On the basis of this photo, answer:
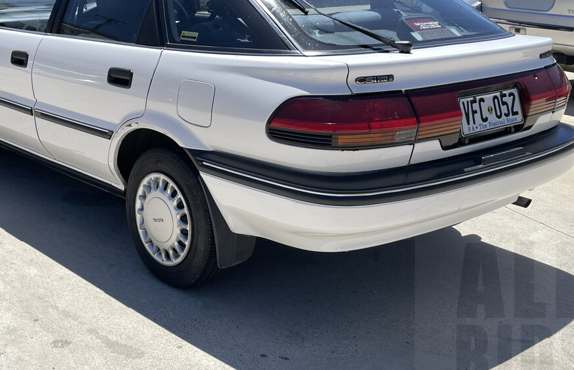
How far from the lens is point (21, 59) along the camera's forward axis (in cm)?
419

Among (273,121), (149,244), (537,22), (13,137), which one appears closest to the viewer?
(273,121)

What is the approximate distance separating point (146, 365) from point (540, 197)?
10.7ft

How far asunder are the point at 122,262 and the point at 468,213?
179 cm

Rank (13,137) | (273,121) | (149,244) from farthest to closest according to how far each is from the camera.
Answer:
1. (13,137)
2. (149,244)
3. (273,121)

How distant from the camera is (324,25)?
326cm

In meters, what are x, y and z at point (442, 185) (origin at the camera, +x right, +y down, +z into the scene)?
(0.64, 0.00, 3.11)

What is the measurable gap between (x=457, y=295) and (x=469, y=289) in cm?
10

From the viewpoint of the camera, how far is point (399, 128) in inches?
117

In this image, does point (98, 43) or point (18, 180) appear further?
point (18, 180)

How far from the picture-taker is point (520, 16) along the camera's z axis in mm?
8054

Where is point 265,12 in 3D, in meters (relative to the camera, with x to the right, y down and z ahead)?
(-0.09, -0.74, 3.21)

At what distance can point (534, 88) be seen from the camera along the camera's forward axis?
3.54 m

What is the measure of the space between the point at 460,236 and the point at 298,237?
1702 millimetres

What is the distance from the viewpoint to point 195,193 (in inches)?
131

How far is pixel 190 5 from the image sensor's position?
3.53m

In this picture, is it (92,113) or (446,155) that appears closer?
(446,155)

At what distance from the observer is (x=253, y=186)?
3.06 m

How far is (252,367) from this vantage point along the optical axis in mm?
3046

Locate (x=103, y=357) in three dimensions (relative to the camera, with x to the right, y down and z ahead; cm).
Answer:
(-75, 70, 305)

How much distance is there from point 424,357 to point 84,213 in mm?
2375

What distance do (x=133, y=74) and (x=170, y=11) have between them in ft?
1.17

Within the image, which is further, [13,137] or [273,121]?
[13,137]
